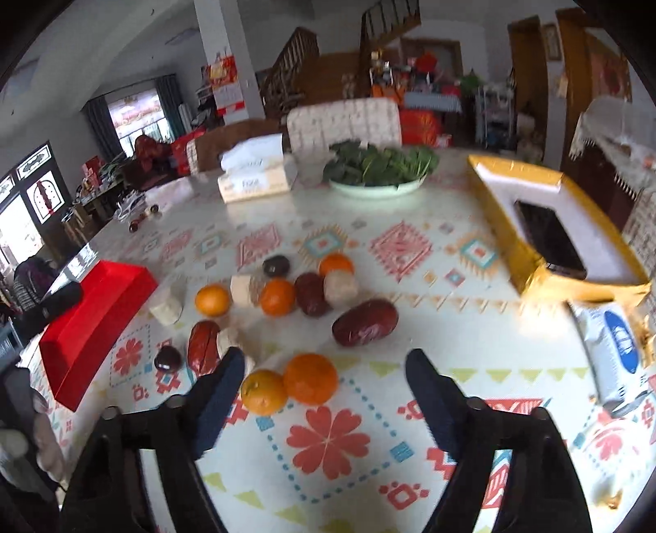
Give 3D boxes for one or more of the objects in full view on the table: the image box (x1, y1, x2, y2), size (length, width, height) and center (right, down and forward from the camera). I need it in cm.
1. red date: [332, 299, 399, 347]; [4.9, 2.4, 2.8]; [3.0, 4.8, 18.5] cm
2. orange fruit: [260, 278, 296, 317]; [3.0, 2.5, 3.2]; [-4.3, 3.3, 21.8] cm
3. red date: [294, 273, 331, 317]; [3.8, 2.5, 2.7]; [-1.4, 2.8, 22.0] cm

